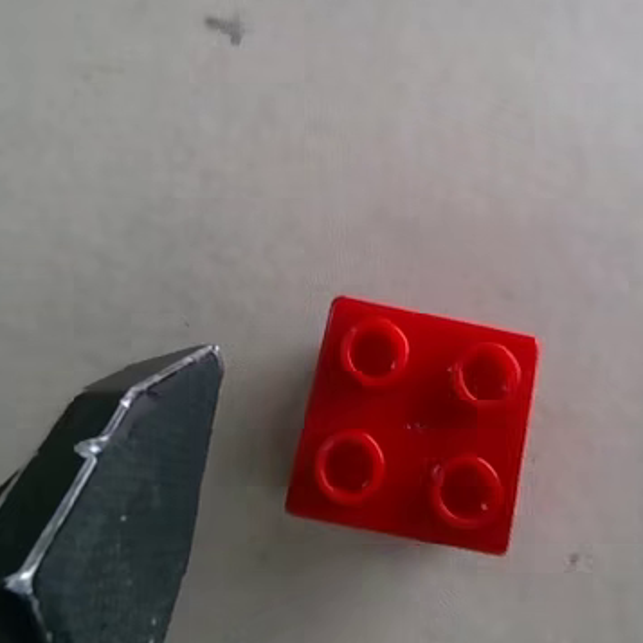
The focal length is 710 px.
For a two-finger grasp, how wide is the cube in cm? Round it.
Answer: About 3 cm, judging by the image.
